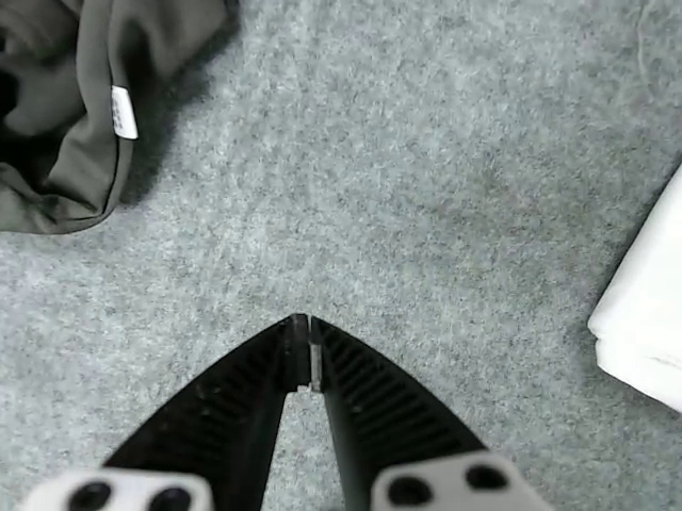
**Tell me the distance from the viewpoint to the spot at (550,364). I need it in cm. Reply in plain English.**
The spot at (550,364) has a depth from the camera of 20.2 cm.

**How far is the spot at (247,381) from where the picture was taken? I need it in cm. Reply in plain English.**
The spot at (247,381) lies at roughly 10.5 cm from the camera.

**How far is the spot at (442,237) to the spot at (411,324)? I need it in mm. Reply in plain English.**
The actual distance between the spot at (442,237) and the spot at (411,324) is close to 38 mm.

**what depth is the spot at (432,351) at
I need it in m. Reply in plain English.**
The spot at (432,351) has a depth from the camera of 0.202 m.

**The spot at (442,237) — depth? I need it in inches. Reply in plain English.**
Looking through the camera, the spot at (442,237) is about 7.5 in away.

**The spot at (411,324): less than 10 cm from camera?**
no

